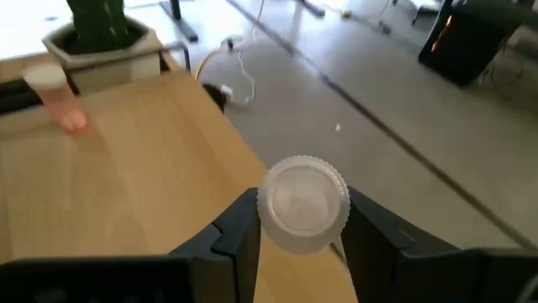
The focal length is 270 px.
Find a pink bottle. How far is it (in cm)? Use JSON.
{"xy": [45, 78], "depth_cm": 22.0}
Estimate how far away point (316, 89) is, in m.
2.022
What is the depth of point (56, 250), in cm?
19.3
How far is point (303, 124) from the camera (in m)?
1.773
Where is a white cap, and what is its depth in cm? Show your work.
Location: (303, 194)
Endpoints: (303, 156), (303, 252)
Size in the image = 252 - 156 = 96 px
Real size ≈ 3.2 cm
Distance = focal length × real size / size in the image = 270 × 3.2 / 96 = 9.0 cm
